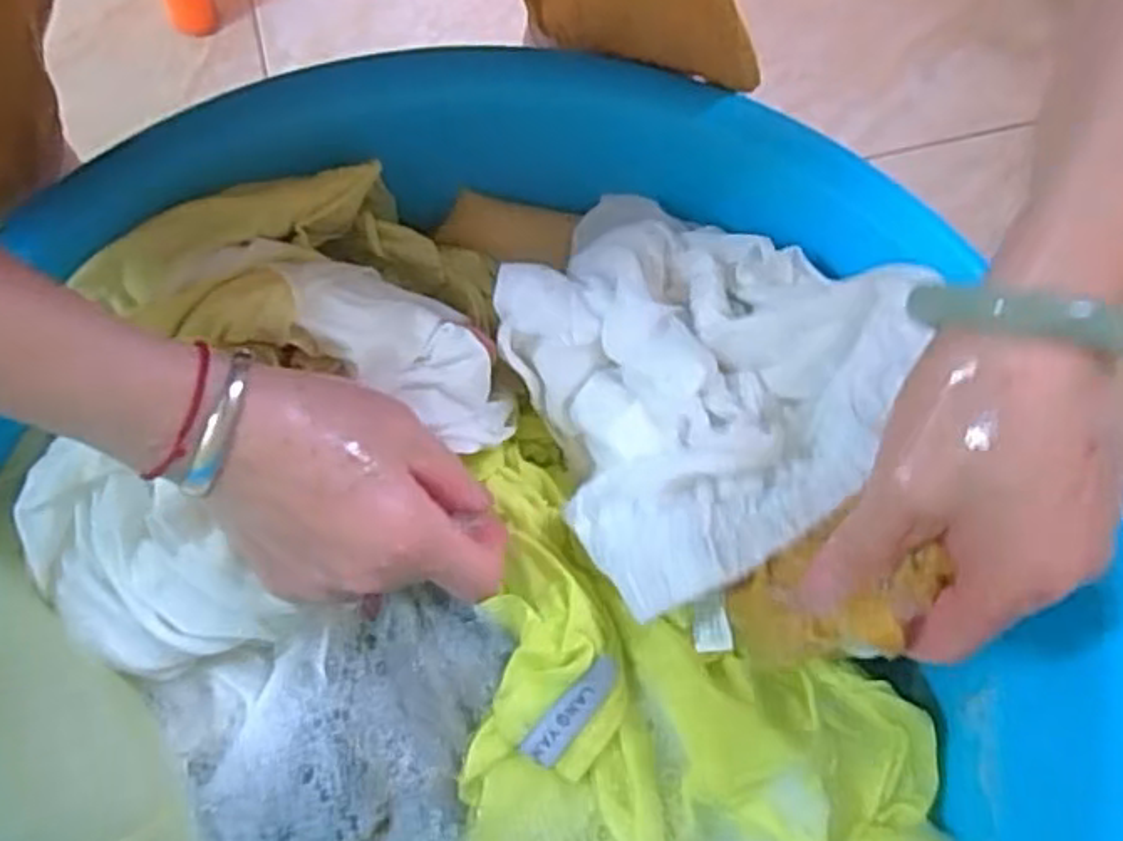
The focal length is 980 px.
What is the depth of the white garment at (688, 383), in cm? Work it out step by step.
Edge pixels: (498, 338), (931, 338)
Physical size ~ 17.7 cm
Size in the image = 931 - 498 = 433 px
Distance from the camera = focal length * physical size / size in the image = 980 * 17.7 / 433 = 40.1 cm
